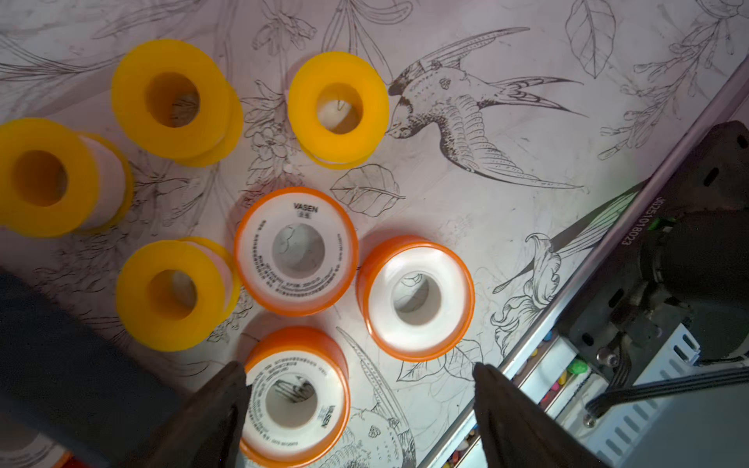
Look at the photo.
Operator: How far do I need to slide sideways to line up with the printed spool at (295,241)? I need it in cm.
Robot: left: 4.5
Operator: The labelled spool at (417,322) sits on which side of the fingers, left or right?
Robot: right
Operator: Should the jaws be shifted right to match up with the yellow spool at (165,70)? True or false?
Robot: false
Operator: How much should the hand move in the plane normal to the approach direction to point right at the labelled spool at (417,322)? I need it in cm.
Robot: right: 3.5 and down: 3.7
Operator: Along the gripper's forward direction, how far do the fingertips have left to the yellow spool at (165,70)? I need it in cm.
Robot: 9.8
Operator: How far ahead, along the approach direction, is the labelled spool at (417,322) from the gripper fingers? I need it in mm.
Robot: 62
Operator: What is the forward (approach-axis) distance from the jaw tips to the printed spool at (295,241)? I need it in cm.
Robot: 9.0
